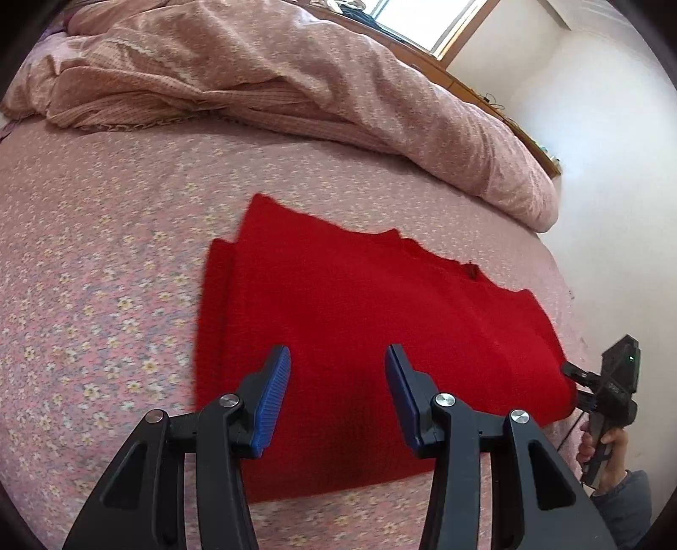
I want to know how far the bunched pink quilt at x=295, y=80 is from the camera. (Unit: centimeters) 24 centimeters
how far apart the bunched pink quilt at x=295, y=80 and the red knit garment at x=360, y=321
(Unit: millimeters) 286 millimeters
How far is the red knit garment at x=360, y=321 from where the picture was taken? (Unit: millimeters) 187 millimeters
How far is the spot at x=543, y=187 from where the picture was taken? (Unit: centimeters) 61 centimeters
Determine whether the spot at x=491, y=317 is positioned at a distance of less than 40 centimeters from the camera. yes
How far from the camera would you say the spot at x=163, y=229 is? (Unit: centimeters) 18 centimeters
